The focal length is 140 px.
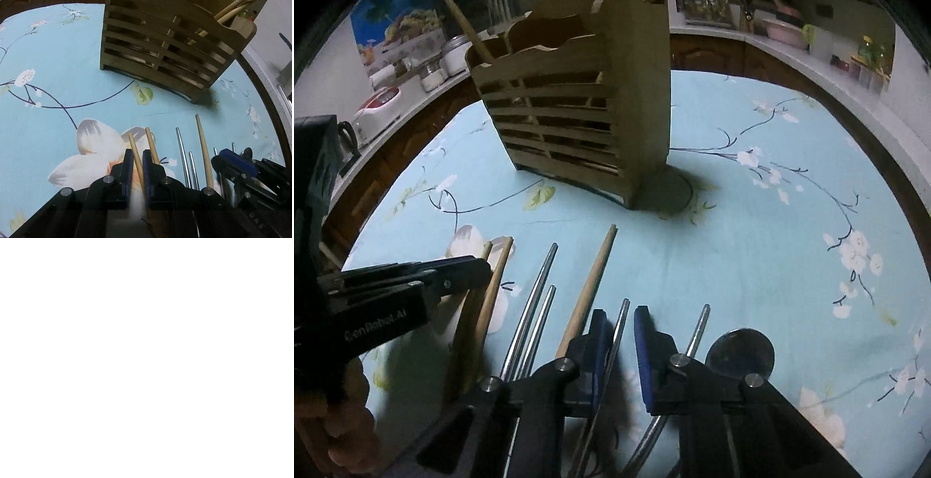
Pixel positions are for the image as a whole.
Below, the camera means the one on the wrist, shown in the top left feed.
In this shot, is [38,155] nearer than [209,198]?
No

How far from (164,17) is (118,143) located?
0.129 m

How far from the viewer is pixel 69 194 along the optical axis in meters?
0.062

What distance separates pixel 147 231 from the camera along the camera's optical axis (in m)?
0.096

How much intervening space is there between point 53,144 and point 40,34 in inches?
8.98

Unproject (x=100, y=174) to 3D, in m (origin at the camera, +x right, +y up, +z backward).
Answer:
(-0.040, -0.048, -0.110)

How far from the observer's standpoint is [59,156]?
104 millimetres

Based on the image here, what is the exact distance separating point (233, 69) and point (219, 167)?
12.69 inches

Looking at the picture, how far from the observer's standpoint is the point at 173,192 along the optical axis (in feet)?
0.233

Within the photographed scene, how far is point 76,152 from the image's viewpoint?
111 mm

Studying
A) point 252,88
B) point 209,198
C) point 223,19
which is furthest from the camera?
point 252,88

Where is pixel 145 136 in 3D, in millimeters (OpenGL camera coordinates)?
(0, -18, -142)

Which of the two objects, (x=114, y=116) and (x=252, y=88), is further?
(x=252, y=88)

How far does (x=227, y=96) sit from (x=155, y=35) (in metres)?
0.191

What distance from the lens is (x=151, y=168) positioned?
3.76 inches

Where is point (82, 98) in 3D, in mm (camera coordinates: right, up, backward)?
(-69, 22, -139)

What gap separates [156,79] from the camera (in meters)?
0.170

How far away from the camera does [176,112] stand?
6.74 inches

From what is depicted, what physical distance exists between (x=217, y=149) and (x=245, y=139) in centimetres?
8.7

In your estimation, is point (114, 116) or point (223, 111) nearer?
point (114, 116)

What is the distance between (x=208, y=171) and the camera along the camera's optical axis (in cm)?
14.4

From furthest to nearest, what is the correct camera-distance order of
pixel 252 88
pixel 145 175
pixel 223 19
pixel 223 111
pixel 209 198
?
pixel 252 88 > pixel 223 111 > pixel 223 19 > pixel 145 175 > pixel 209 198

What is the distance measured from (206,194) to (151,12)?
0.487 feet
